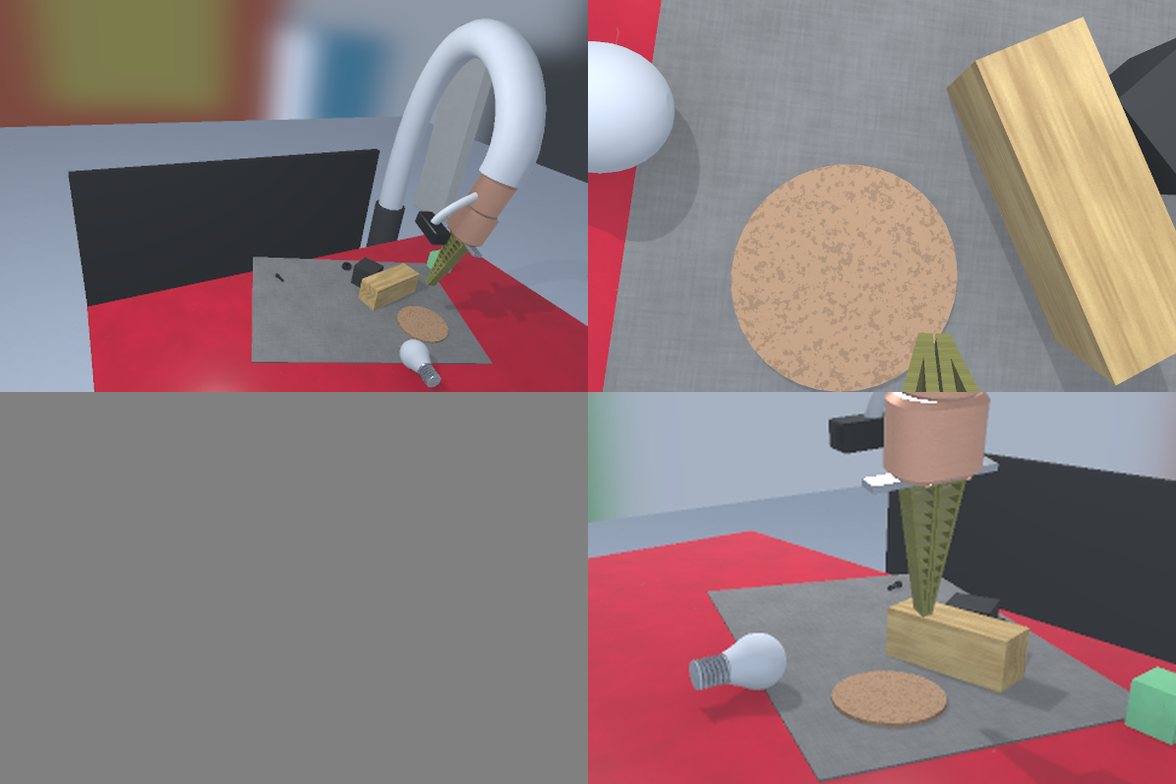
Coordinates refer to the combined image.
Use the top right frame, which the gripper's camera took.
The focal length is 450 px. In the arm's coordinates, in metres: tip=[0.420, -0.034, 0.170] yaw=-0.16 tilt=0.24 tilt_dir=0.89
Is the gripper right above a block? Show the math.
Block: pixel (1081, 202)
Spot straight below the gripper: (900, 293)
Error right in the image ≈ 0.059 m
Error up in the image ≈ 0.043 m
Image right, in the arm's axes = (cos(yaw), sin(yaw)) = (cos(-0.16), sin(-0.16)) = (0.987, -0.159)
Image up, in the arm's axes = (-sin(yaw), cos(yaw)) = (0.159, 0.987)
Move = error right · image right + error up · image up = 0.059 · (0.987, -0.159) + 0.043 · (0.159, 0.987) = (0.065, 0.033) m
New position = tip + move = (0.420, -0.034) + (0.065, 0.033) = (0.485, -0.001) m
Length of the move = √(0.065² + 0.033²) = 0.073 m
Lined up (within 0.02 m)? 0.073 ≥ 0.02, so no
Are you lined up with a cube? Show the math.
Cube: pixel (1174, 110)
Spot straight below the gripper: (900, 293)
Error right in the image ≈ 0.097 m
Error up in the image ≈ 0.079 m
Image right, in the arm's axes = (cos(yaw), sin(yaw)) = (cos(-0.16), sin(-0.16)) = (0.987, -0.159)
Image up, in the arm's axes = (-sin(yaw), cos(yaw)) = (0.159, 0.987)
Move = error right · image right + error up · image up = 0.097 · (0.987, -0.159) + 0.079 · (0.159, 0.987) = (0.108, 0.063) m
New position = tip + move = (0.420, -0.034) + (0.108, 0.063) = (0.528, 0.029) m
Length of the move = √(0.108² + 0.063²) = 0.125 m
Lined up (within 0.02 m)? 0.125 ≥ 0.02, so no
